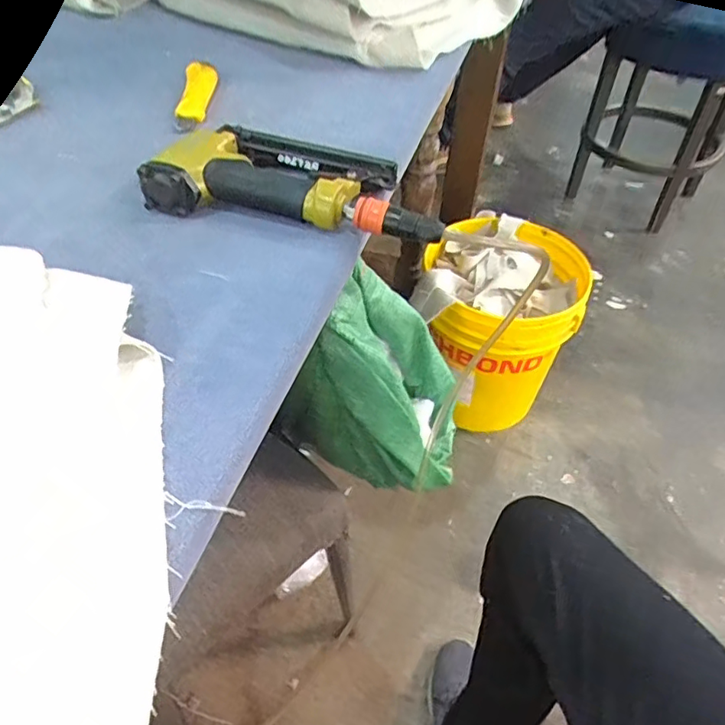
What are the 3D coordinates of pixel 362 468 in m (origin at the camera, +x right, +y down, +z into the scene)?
(0.000, 0.126, 0.693)

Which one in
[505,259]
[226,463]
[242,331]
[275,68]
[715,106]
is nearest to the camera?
[226,463]

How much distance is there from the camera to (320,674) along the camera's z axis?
971 millimetres

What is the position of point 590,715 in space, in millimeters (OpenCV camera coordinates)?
(196, 304, 500)

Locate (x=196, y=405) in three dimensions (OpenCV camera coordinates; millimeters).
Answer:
(-105, 28, 370)

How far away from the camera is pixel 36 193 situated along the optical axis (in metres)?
0.54

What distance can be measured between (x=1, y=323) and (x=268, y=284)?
7.16 inches

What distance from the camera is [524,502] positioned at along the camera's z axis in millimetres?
621

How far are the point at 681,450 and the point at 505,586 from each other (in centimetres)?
86.9

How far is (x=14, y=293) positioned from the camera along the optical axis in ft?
1.23

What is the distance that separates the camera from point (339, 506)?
696mm

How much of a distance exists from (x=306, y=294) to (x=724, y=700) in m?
0.48

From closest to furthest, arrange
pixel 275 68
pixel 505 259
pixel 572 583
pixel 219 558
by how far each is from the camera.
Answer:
pixel 572 583 → pixel 219 558 → pixel 275 68 → pixel 505 259

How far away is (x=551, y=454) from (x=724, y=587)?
38.8cm

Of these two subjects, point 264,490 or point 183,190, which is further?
point 264,490

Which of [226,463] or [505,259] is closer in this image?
[226,463]

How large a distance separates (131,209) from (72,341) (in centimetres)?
19.1

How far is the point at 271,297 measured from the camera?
44.3 centimetres

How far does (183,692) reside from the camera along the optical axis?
0.94 m

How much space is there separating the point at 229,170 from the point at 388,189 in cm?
14.9

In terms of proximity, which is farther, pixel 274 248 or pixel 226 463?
pixel 274 248

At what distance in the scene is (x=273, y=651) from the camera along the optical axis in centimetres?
99.9

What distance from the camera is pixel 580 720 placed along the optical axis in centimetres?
50.7
